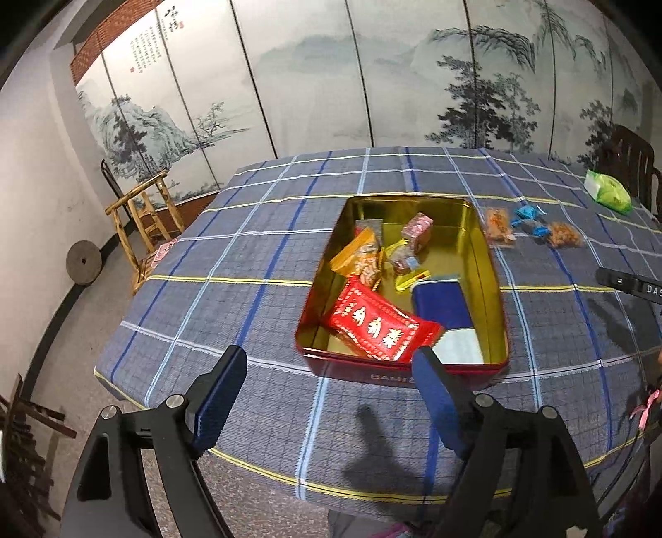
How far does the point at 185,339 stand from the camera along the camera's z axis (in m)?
0.283

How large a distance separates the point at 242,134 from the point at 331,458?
1.408 metres

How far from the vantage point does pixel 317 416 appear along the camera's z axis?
0.200 meters

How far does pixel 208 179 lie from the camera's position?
140.5 cm

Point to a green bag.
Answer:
(608, 193)

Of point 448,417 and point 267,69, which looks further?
point 267,69

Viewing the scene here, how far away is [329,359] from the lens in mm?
190

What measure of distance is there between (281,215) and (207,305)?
8.30 inches

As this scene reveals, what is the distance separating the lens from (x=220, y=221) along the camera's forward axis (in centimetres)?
48.6

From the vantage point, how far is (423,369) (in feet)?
0.311

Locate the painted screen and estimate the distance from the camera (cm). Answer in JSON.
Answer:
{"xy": [315, 75], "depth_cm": 85.0}

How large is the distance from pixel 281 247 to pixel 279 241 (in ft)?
0.060

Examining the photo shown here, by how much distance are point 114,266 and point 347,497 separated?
9.487 feet

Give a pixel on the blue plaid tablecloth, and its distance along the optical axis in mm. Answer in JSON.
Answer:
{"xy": [232, 290], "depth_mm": 331}

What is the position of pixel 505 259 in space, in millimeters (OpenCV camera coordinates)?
(231, -29, 276)

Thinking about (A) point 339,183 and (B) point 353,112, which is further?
(B) point 353,112

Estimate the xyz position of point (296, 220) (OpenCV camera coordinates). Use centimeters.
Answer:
(-5.6, -10.2, 42.0)

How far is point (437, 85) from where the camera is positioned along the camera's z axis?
769 millimetres

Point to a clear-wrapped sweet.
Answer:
(404, 261)

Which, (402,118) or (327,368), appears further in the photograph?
(402,118)

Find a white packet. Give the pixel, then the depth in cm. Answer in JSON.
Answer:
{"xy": [461, 350], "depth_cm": 19.5}

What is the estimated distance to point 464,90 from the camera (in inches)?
29.30
